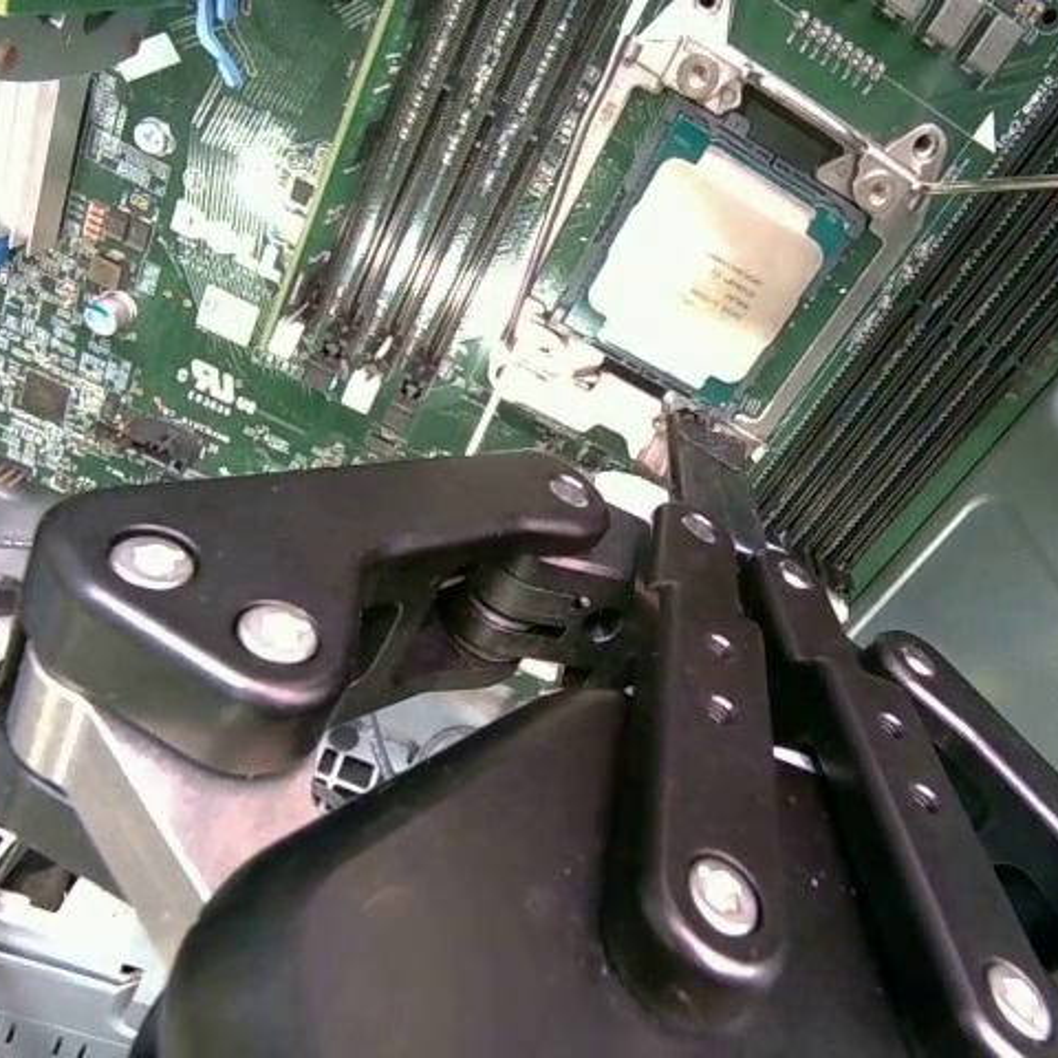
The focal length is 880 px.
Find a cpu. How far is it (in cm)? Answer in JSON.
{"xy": [717, 270], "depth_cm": 19.5}
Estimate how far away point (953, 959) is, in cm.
6.8
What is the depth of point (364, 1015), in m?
0.051
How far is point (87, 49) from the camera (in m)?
0.147
